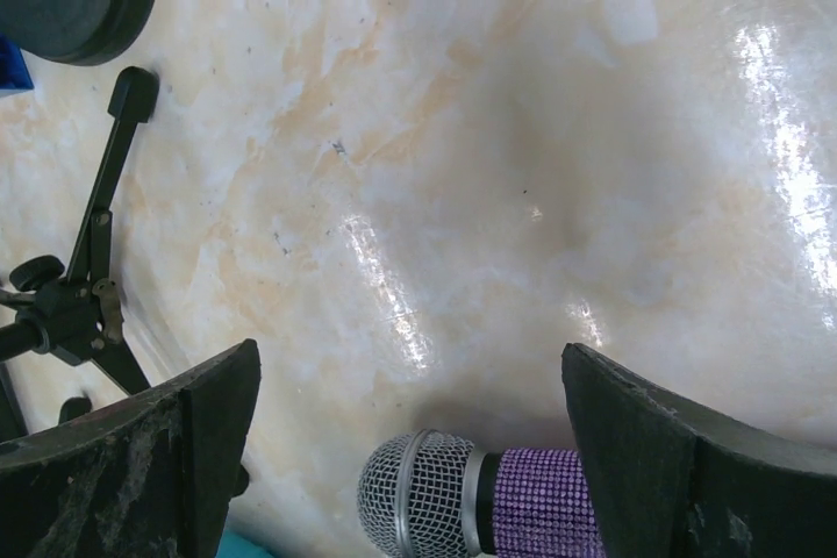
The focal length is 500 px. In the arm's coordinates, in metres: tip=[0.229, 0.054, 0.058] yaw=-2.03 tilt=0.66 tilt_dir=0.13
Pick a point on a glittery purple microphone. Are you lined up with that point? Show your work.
Glittery purple microphone: pixel (455, 500)
Where the gripper would land, going straight down: (462, 298)
Offset right in the picture ≈ 0.012 m
Offset up in the picture ≈ -0.061 m
Picture right, in the arm's axes = (cos(yaw), sin(yaw)) = (cos(-2.03), sin(-2.03)) = (-0.443, -0.896)
Picture up, in the arm's axes = (-sin(yaw), cos(yaw)) = (0.896, -0.443)
Move = offset right × picture right + offset up × picture up = 0.012 × (-0.443, -0.896) + (-0.061) × (0.896, -0.443) = (-0.060, 0.016) m
New position = tip + move = (0.229, 0.054) + (-0.060, 0.016) = (0.169, 0.070) m
Length of the move = √((-0.060)² + 0.016²) = 0.062 m
Lined up (within 0.02 m)? 0.062 ≥ 0.02, so no
